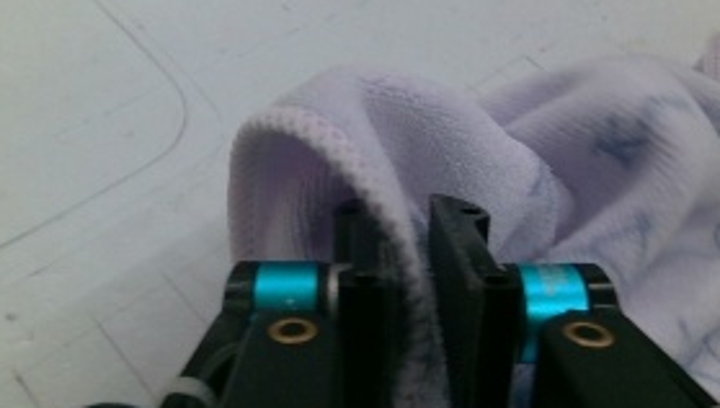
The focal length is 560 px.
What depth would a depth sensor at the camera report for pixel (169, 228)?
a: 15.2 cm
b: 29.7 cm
a

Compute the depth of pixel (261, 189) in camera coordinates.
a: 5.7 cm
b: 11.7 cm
b

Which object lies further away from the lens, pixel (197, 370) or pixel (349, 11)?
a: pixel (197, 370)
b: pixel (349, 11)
b

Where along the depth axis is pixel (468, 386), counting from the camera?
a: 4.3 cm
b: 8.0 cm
b

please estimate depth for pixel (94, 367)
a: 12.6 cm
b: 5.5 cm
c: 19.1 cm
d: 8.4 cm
a

